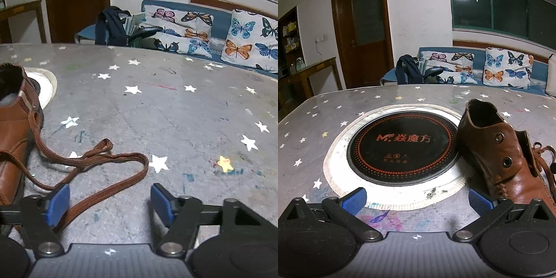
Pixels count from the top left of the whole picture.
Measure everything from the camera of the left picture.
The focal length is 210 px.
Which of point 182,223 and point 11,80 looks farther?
point 11,80

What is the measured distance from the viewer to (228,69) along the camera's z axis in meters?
0.434

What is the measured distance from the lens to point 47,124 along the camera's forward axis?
0.832 ft

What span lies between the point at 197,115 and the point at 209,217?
0.715 ft

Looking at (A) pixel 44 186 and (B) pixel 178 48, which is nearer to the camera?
(A) pixel 44 186

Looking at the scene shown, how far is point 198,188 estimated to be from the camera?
0.628ft

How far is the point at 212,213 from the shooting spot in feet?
0.266

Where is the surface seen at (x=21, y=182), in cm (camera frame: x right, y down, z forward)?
(-10.8, 4.2, 16.9)

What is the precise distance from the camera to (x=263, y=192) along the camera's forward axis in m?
0.187

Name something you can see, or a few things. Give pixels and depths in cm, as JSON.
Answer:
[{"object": "table", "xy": [208, 124], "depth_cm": 26.8}]

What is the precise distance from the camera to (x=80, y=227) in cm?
15.5

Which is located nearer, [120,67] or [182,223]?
[182,223]

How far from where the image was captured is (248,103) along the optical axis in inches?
12.74

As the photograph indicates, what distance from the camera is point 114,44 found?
1.170m

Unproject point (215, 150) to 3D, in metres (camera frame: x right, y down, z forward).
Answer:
(0.090, 0.014, 0.233)

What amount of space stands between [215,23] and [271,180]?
1.640 metres

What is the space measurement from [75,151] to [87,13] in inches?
97.06

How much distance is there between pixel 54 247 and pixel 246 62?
1664 millimetres
